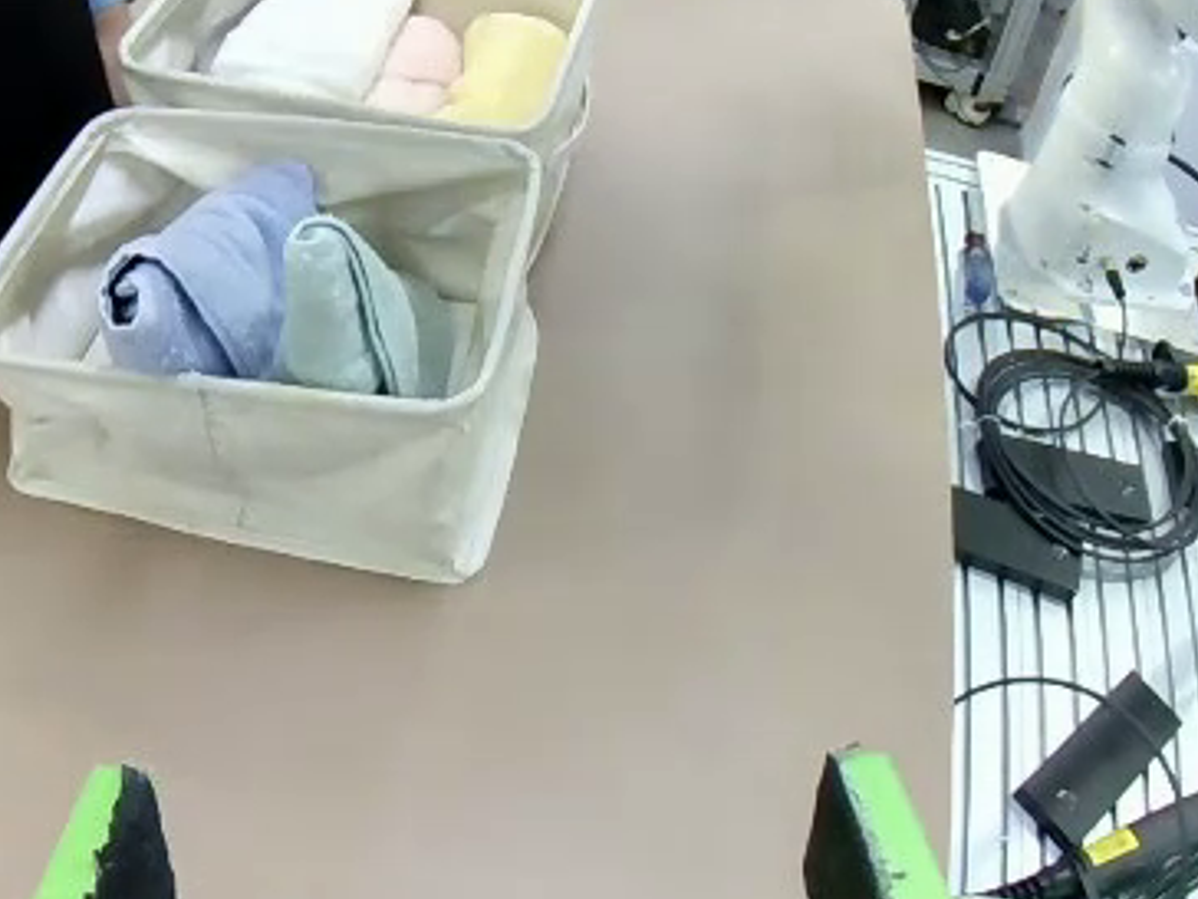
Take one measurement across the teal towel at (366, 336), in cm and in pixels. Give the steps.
True size ≈ 6.8 cm
Edges: (363, 394), (371, 250)
Size in the image = √((371 - 363)² + (394 - 250)²) = 144 px
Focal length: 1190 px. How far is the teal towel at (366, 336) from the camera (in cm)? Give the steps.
Distance from the camera = focal length × true size / size in the image = 1190 × 6.8 / 144 = 56.2 cm
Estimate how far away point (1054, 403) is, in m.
0.944
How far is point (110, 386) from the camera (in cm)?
55.9
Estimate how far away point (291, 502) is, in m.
0.609
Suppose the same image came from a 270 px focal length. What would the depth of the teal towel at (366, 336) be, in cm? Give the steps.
Distance from the camera = focal length × true size / size in the image = 270 × 6.8 / 144 = 12.8 cm
